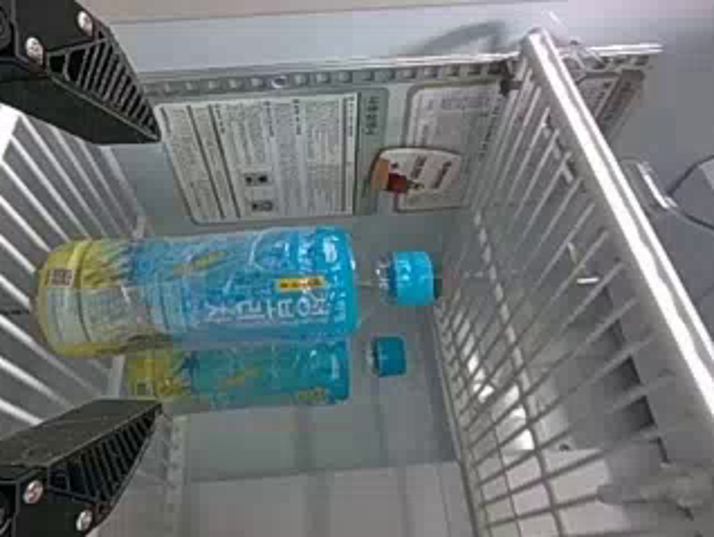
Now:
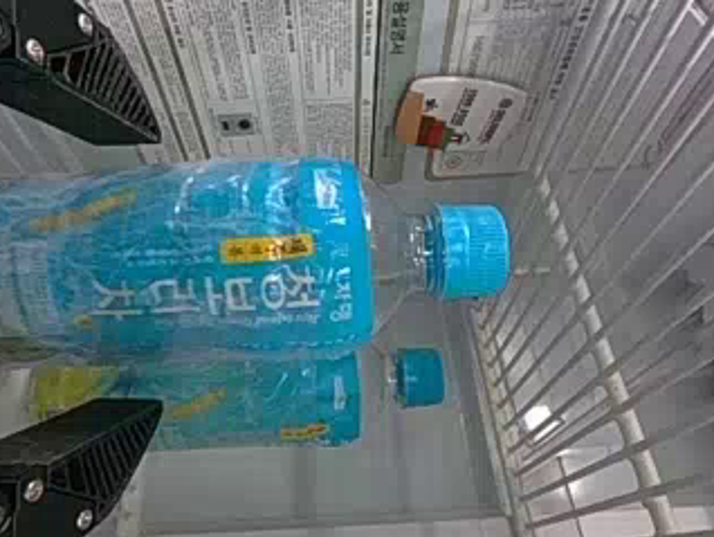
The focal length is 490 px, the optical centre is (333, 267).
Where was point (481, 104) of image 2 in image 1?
[430, 165]
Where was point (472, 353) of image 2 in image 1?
[433, 334]
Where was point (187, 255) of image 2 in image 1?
[256, 287]
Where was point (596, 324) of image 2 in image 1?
[506, 316]
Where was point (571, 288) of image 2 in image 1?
[492, 292]
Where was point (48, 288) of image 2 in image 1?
[179, 306]
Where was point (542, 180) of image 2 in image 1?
[476, 214]
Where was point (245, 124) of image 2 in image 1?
[263, 178]
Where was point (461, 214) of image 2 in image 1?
[406, 257]
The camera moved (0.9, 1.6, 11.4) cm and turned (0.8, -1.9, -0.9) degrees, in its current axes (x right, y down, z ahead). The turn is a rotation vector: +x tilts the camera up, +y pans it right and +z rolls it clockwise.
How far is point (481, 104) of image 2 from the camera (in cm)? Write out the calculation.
Match in image 1: (430, 165)
Lens distortion: small
With the camera's turn undone = (430, 165) rotated by (-0.8, 1.9, 0.9) degrees = (448, 173)
Parallax in y = 173 − 104 = 69 px
Pixels from centre = 173 − 267 = -94 px
Depth = (focal length × move down − pixels from centre × move ahead) / parallax = (490 × 1.6 − (-94) × 11.4) / 69 = (784 − (-1071.6)) / 69 = 1855.6 / 69 = 26.9 cm
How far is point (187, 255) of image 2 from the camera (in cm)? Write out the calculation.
Match in image 1: (256, 287)
Lens distortion: small
With the camera's turn undone = (256, 287) rotated by (-0.8, 1.9, 0.9) degrees = (272, 293)
Parallax in x = 272 − 187 = 85 px
Pixels from centre = 272 − 333 = -61 px
Depth = (focal length × move right − pixels from centre × move ahead) / parallax = (490 × 0.9 − (-61) × 11.4) / 85 = (441 − (-695.4)) / 85 = 1136.4 / 85 = 13.4 cm
